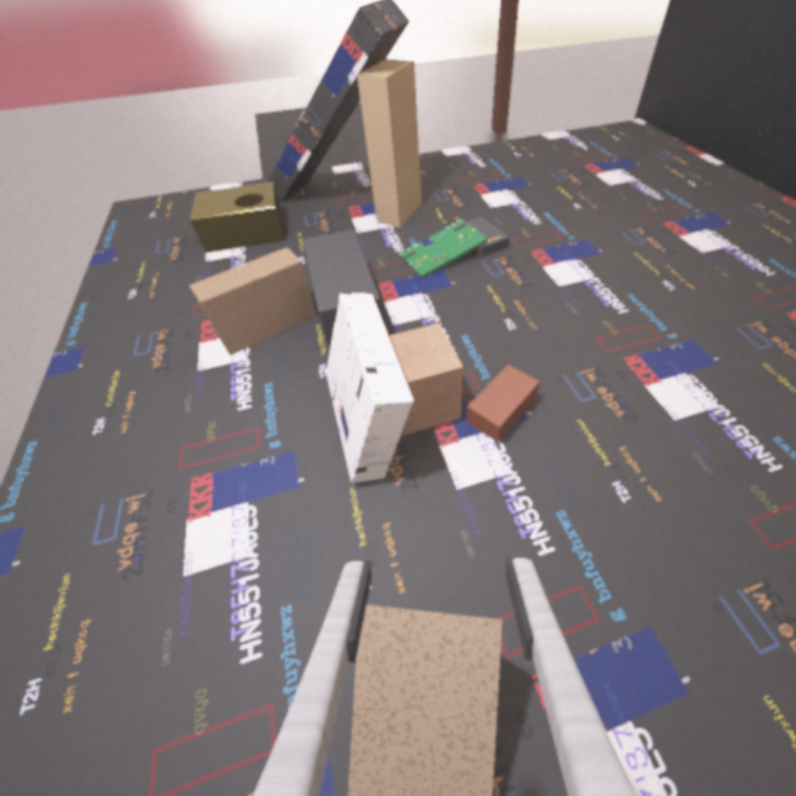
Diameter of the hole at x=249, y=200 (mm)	33
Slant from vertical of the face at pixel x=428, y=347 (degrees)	90
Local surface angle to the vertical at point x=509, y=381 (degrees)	90
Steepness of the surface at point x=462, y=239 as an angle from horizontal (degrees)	10
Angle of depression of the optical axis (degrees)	52
